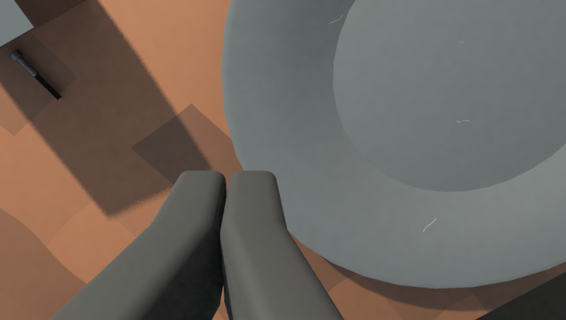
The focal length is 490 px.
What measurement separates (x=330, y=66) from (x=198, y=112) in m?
0.06

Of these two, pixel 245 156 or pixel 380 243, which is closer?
pixel 245 156

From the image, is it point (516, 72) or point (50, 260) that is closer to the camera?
point (516, 72)

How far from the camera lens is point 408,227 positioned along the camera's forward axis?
0.744 feet

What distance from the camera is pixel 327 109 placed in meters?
0.20

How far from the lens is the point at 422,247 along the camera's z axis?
0.23m

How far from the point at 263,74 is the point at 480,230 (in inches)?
5.01

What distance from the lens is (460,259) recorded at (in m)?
0.23

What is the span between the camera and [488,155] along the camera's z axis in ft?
0.72

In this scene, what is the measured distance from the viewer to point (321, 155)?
210 millimetres

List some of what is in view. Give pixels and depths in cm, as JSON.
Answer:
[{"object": "plate", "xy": [407, 131], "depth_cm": 21.2}, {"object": "bolt", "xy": [33, 72], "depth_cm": 19.5}]

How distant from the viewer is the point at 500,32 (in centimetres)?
19.3

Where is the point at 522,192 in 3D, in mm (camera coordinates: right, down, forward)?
(111, 15, 225)

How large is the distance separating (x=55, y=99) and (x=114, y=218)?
0.06 metres

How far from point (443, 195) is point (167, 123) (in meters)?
0.13

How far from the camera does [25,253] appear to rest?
24.0 centimetres

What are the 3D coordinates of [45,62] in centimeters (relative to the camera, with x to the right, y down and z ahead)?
(-9.6, -4.0, 19.6)

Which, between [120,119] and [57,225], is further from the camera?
[57,225]
